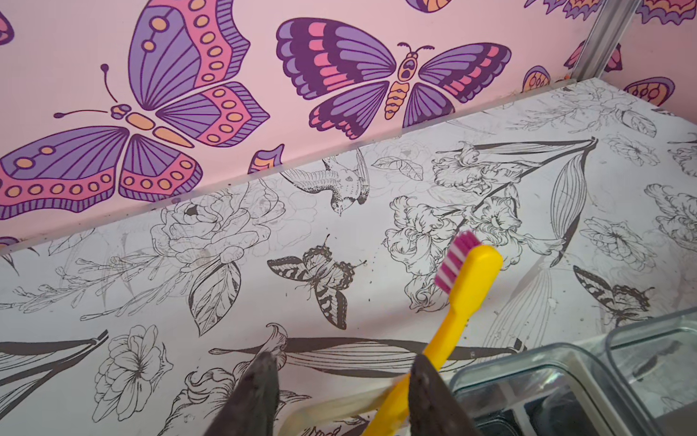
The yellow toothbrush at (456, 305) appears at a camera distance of 109 millimetres.
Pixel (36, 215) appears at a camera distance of 346 millimetres.
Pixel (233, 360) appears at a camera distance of 259 millimetres.
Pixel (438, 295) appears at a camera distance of 294 millimetres.
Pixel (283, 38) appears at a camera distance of 337 millimetres.
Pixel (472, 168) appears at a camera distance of 405 millimetres.
